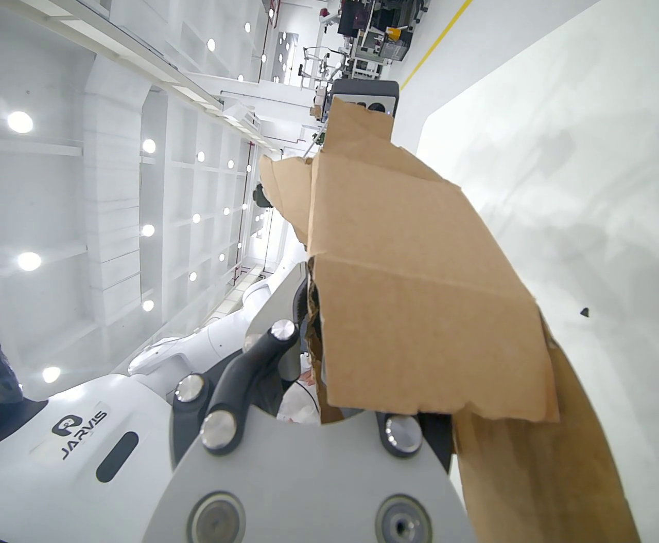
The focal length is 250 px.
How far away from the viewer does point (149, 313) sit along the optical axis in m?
4.543

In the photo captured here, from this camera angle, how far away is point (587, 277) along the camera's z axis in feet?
0.616

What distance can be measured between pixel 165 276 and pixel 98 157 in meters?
2.312

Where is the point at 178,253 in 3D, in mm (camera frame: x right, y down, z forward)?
(-3119, -44, 5076)

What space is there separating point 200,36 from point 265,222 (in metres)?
4.017

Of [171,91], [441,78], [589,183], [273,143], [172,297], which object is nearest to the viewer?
[589,183]

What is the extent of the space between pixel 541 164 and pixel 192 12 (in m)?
5.992

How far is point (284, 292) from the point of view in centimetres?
10.5

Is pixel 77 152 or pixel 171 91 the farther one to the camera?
pixel 171 91

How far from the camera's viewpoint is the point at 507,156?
30.4cm

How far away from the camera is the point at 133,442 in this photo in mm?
309

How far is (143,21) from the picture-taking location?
10.332 feet

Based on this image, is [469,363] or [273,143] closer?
[469,363]

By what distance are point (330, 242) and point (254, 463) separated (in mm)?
56

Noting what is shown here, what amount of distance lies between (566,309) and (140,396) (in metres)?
0.570

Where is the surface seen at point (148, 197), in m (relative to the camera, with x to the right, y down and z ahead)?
(-3.237, -1.059, 4.297)

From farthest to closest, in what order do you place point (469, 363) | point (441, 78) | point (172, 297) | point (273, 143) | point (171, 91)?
point (273, 143) > point (172, 297) > point (171, 91) > point (441, 78) > point (469, 363)

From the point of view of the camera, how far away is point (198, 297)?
230.28 inches

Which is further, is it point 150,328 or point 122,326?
point 150,328

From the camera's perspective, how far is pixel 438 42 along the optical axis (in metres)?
2.008

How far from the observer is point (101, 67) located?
120.73 inches

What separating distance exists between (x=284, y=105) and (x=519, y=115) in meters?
5.350

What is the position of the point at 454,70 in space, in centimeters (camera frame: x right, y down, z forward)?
(92.3, -133.1, 168.1)
